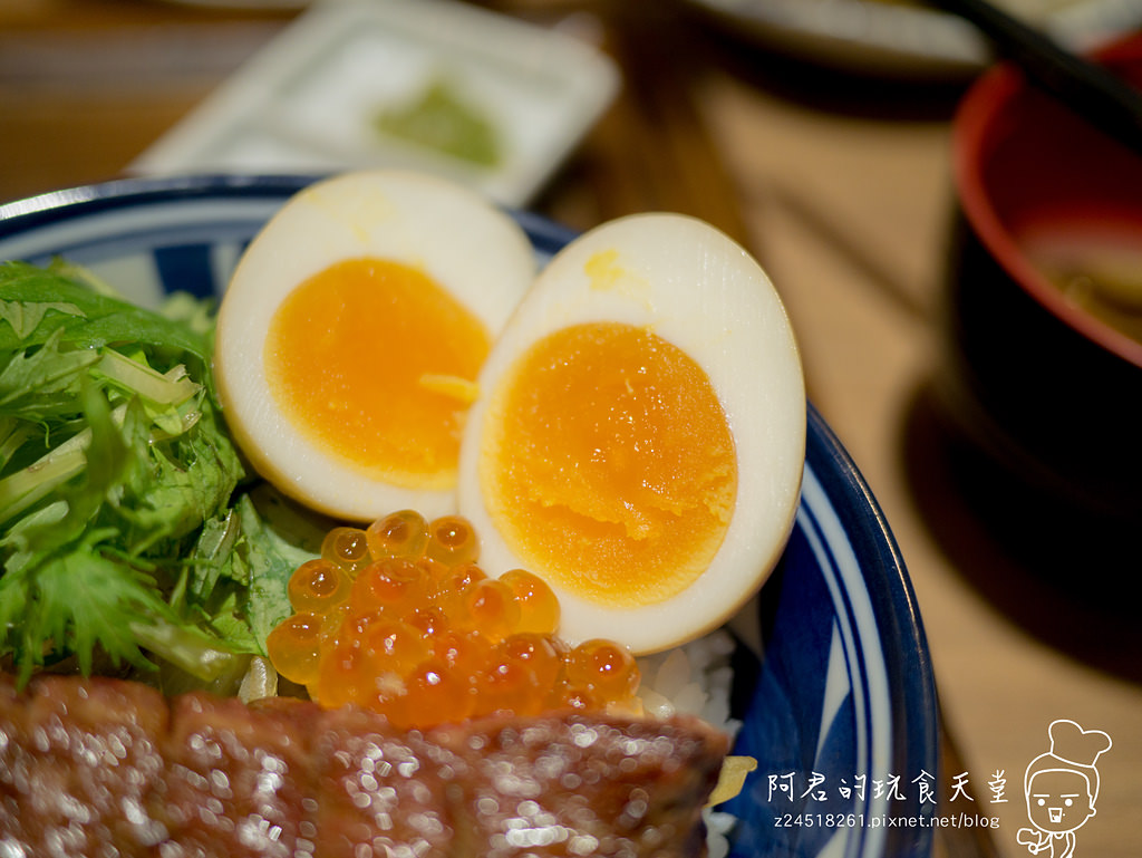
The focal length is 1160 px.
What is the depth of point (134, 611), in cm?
13.0
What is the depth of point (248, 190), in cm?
17.1
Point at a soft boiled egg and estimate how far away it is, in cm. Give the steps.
Position in the image: (639, 433)
Opposite edges: (616, 638), (667, 213)
Size in pixels = sqrt((667 - 616)^2 + (638 - 213)^2) = 428 px
Actual size: about 5.3 cm
Depth = focal length * actual size / size in pixels = 1160 * 5.3 / 428 = 14.4 cm
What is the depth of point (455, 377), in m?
0.156
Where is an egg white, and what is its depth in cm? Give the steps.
Position in the image: (739, 375)
Opposite edges: (660, 213), (680, 642)
Size in pixels = sqrt((680 - 660)^2 + (642 - 213)^2) = 429 px
Actual size: about 5.3 cm
Depth = focal length * actual size / size in pixels = 1160 * 5.3 / 429 = 14.3 cm
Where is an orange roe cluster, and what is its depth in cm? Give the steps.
Position in the image: (434, 629)
Opposite edges: (290, 595), (636, 677)
Size in pixels = sqrt((636 - 290)^2 + (677 - 595)^2) = 356 px
Actual size: about 4.1 cm
Depth = focal length * actual size / size in pixels = 1160 * 4.1 / 356 = 13.4 cm
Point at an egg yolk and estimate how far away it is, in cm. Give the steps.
Position in the image: (610, 464)
Opposite edges: (567, 329), (656, 601)
Size in pixels = sqrt((656 - 567)^2 + (601 - 329)^2) = 286 px
Actual size: about 3.6 cm
Depth = focal length * actual size / size in pixels = 1160 * 3.6 / 286 = 14.6 cm
